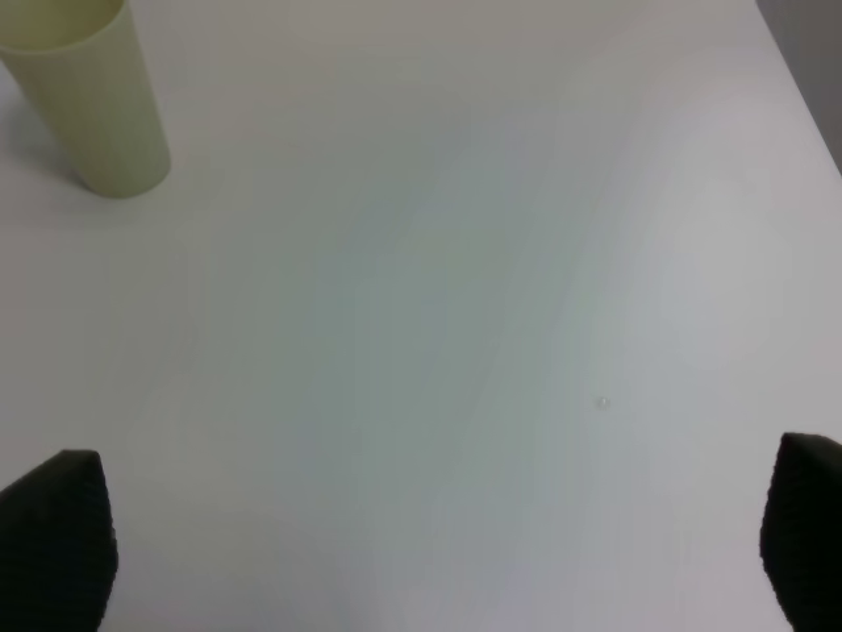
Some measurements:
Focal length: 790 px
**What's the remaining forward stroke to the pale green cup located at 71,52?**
30.6cm

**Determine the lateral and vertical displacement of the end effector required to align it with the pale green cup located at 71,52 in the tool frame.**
17.0cm left, 4.6cm up

